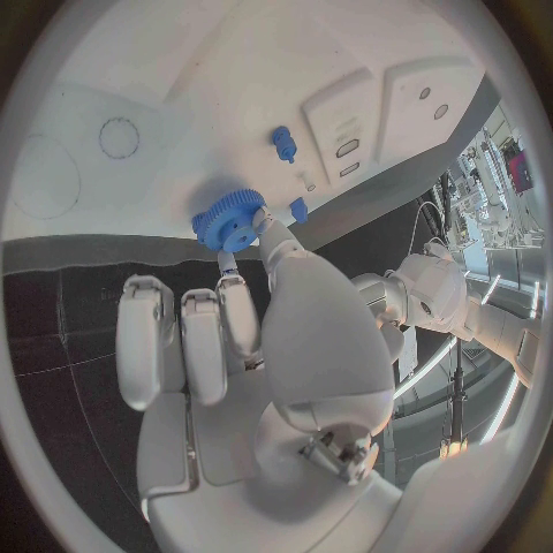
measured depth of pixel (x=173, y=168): 0.089 m
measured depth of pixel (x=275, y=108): 0.080 m
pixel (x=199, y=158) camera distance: 0.093 m
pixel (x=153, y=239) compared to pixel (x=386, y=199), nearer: pixel (x=153, y=239)
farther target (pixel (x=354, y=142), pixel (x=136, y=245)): pixel (x=136, y=245)
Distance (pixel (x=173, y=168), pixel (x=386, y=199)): 0.483 m
